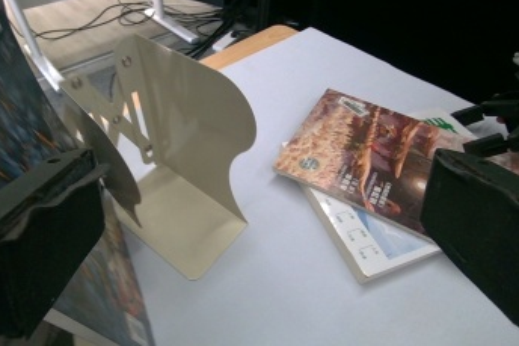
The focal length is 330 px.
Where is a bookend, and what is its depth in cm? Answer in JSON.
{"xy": [178, 157], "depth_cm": 36.6}
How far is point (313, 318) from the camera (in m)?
0.29
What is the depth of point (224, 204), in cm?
36.5
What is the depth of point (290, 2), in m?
1.69
